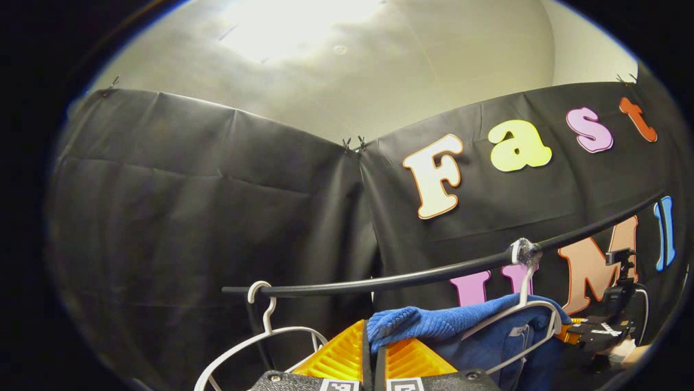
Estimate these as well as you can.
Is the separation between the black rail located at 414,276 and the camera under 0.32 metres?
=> Yes
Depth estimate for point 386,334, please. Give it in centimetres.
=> Depth: 10.2 centimetres.
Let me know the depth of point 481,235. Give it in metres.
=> About 0.607 metres.
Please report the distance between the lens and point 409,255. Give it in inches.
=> 31.1 inches from the camera.
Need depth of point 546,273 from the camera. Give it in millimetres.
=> The camera is 410 millimetres from point 546,273.
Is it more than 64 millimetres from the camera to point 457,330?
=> Yes
